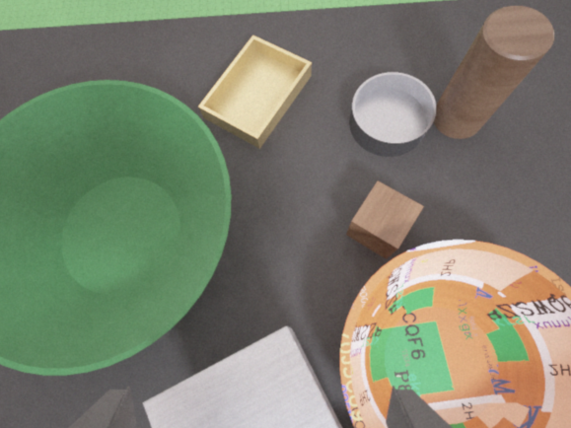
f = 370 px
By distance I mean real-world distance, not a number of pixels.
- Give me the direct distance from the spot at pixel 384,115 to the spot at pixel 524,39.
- About 8.8 centimeters.
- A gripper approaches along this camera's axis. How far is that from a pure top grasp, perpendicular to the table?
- About 19 deg.
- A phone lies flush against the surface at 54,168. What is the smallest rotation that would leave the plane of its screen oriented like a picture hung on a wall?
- About 42 deg.
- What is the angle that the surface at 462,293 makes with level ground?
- About 51 deg.
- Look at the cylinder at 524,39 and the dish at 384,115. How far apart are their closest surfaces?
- About 0.4 centimeters.
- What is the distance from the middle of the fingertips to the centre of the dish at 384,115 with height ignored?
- About 17.9 centimeters.
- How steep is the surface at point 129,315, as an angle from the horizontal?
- About 48 deg.
